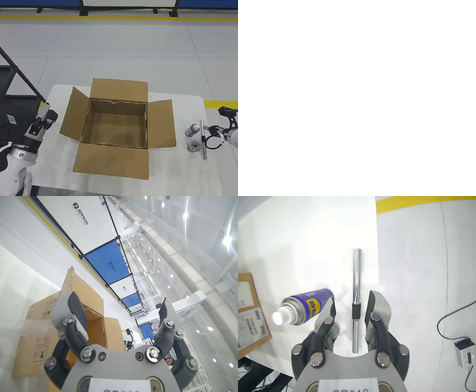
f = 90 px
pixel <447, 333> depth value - 66 cm
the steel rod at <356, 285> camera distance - 17 cm
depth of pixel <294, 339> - 27 cm
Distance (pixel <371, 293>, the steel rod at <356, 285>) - 6 cm
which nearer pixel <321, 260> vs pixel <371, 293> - pixel <371, 293>
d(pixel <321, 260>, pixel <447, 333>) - 102 cm
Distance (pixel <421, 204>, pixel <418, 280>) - 55 cm
